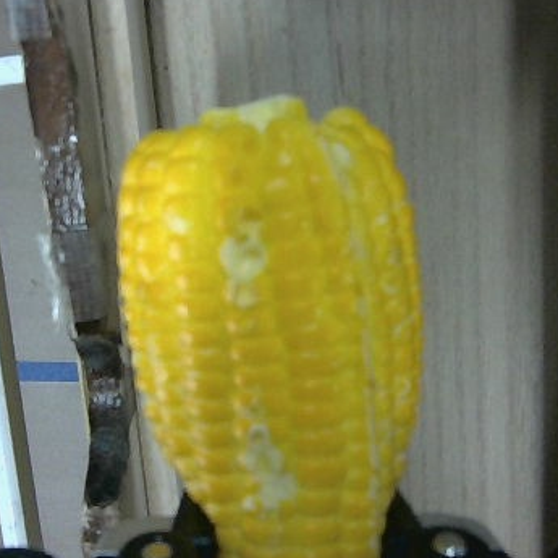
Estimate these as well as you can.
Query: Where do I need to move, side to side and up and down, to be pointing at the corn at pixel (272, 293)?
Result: Left 0.5 cm, then up 5.2 cm.
